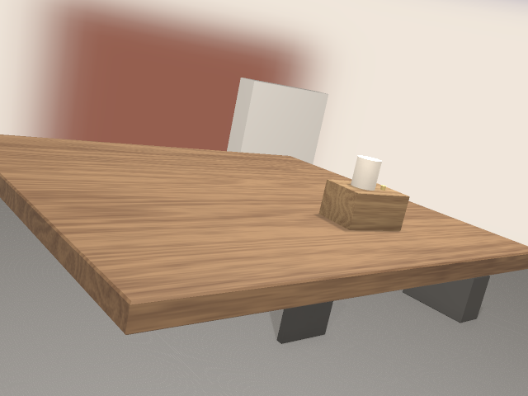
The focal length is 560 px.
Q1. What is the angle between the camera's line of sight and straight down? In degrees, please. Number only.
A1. 77

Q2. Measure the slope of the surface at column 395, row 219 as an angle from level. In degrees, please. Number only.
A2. 90

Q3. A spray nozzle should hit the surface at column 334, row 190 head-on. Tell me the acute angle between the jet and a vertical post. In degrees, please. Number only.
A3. 90

